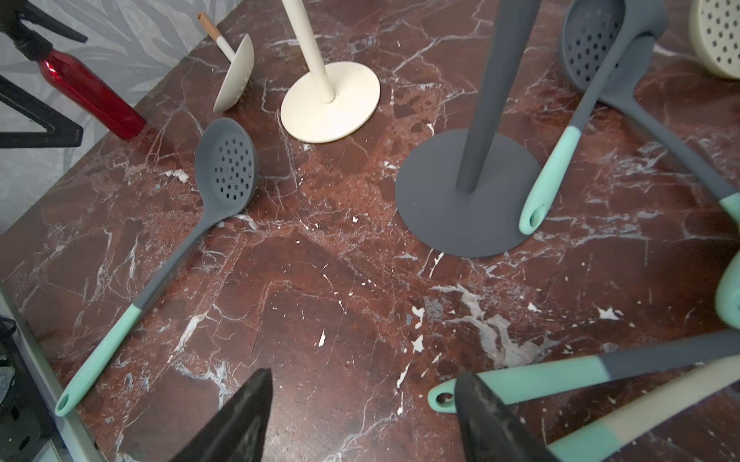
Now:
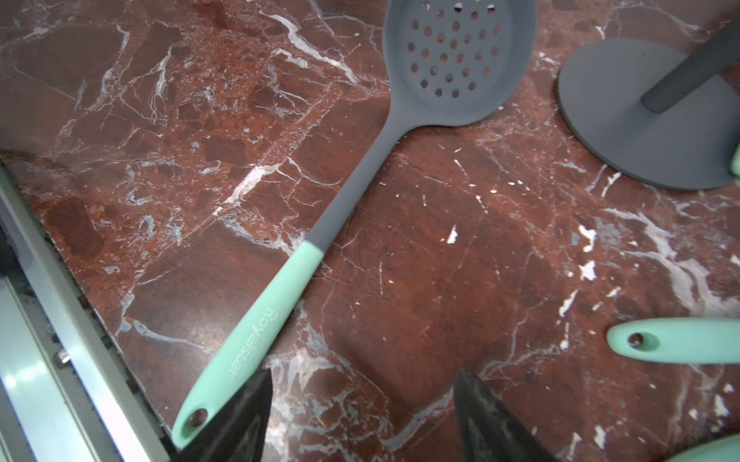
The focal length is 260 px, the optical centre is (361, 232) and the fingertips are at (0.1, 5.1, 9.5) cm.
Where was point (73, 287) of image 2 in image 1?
[88, 438]
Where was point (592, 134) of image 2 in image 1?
[419, 227]
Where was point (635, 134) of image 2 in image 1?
[452, 217]
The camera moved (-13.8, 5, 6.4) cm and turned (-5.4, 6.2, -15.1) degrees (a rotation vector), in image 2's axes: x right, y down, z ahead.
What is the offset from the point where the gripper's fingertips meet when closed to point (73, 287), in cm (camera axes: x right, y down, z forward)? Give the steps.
Match in image 1: (88, 438)
Lens distortion: small
Without the rotation = (88, 438) rotated by (5.4, -6.2, 15.1) degrees = (-7, 341)
Parallax in x = -7 - 73 = -80 px
Pixels from centre = -7 - 361 = -368 px
Depth = (focal length · move right - pixels from centre · move ahead) / parallax = (260 · (-13.8) - (-368) · 6.4) / (-80) = (-3588 - (-2355.2)) / (-80) = -1232.8 / (-80) = 15.4 cm
Right of the camera ≈ -17.1 cm
Down from the camera ≈ 3.0 cm
From the fingertips = (right, down, depth) - fingertips = (-17.1, 3.0, 15.4) - (0.1, 5.1, 9.5) = (-17.2, -2.1, 5.9) cm
Is that point where the fingertips would close? no
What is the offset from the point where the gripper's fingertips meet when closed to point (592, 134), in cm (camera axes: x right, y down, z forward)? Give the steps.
Match in image 1: (419, 227)
Lens distortion: small
Without the rotation = (419, 227) rotated by (5.4, -6.2, 15.1) degrees = (393, 214)
Parallax in x = 393 - 592 = -199 px
Pixels from centre = 393 - 361 = 32 px
Depth = (focal length · move right - pixels from centre · move ahead) / parallax = (260 · (-13.8) - 32 · 6.4) / (-199) = (-3588 - 204.8) / (-199) = -3792.8 / (-199) = 19.1 cm
Right of the camera ≈ 17.0 cm
Down from the camera ≈ -6.7 cm
From the fingertips = (right, down, depth) - fingertips = (17.0, -6.7, 19.1) - (0.1, 5.1, 9.5) = (16.9, -11.8, 9.6) cm
Is that point where the fingertips would close? no
